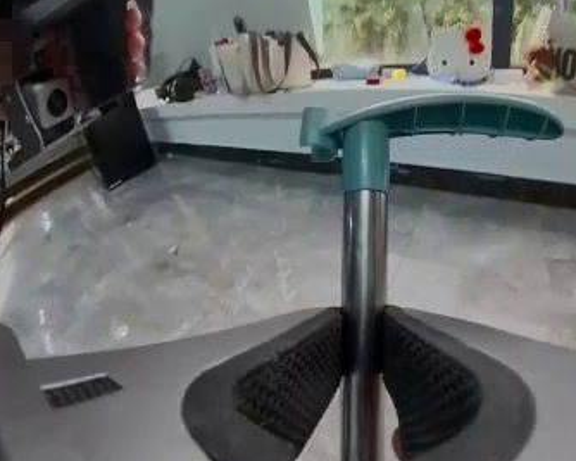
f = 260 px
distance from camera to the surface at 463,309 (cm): 52
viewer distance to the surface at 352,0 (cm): 91
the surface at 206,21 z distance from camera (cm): 135
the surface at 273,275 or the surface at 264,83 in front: surface at 273,275
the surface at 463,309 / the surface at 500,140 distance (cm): 56
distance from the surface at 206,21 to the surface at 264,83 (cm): 83
